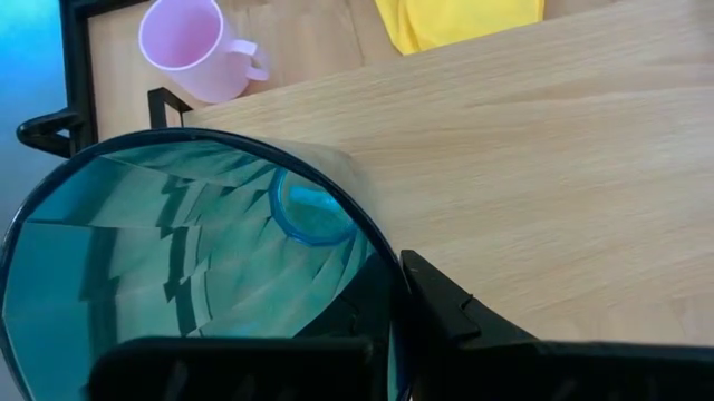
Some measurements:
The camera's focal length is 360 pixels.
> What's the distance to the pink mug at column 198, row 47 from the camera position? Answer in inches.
16.8 in
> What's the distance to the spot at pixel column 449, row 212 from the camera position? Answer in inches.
9.5 in
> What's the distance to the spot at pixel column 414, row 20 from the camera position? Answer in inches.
15.4 in
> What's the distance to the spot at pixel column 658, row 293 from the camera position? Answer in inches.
8.7 in
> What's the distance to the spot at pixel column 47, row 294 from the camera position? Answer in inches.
4.5 in
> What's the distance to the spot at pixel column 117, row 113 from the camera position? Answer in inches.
18.1 in
